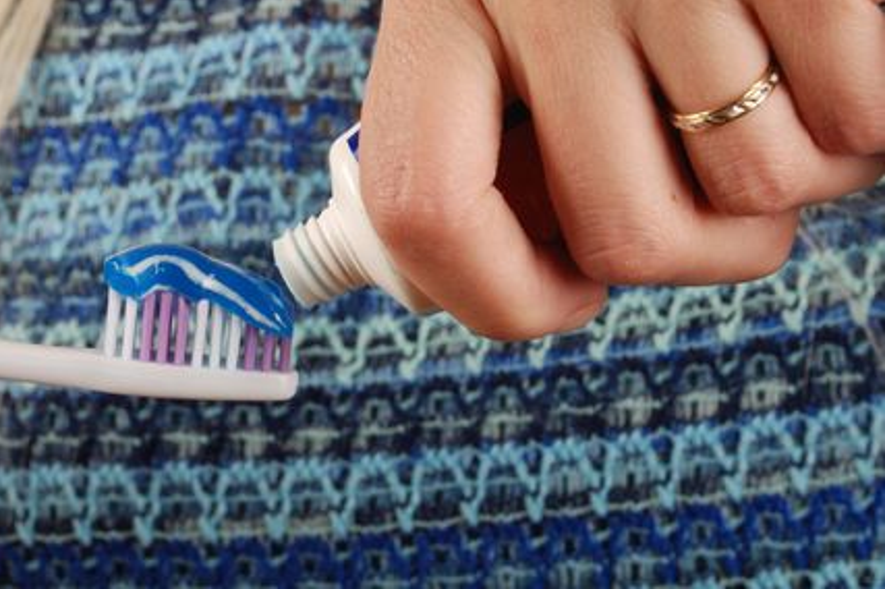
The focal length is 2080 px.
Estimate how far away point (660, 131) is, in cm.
30.4
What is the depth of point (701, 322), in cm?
44.7
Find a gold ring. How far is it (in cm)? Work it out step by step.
Location: (732, 106)
Edges: (678, 129), (780, 79)
Size in pixels = sqrt((780 - 678)^2 + (129 - 79)^2) = 114 px
Real size: about 1.6 cm
Distance from the camera = focal length * real size / size in pixels = 2080 * 1.6 / 114 = 29.2 cm
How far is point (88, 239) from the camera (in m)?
0.469
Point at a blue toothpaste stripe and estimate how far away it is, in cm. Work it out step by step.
Location: (200, 283)
Edges: (108, 258), (291, 310)
Size in pixels = sqrt((291 - 108)^2 + (310 - 258)^2) = 190 px
Real size: about 3.2 cm
Distance from the camera = focal length * real size / size in pixels = 2080 * 3.2 / 190 = 35.0 cm
